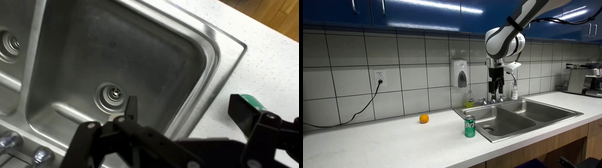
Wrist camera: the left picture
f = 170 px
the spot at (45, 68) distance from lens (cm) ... 44.8
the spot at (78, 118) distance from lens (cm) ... 58.2
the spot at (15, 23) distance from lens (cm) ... 52.1
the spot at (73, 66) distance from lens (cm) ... 53.5
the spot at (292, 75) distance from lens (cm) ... 34.0
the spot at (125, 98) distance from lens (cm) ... 54.8
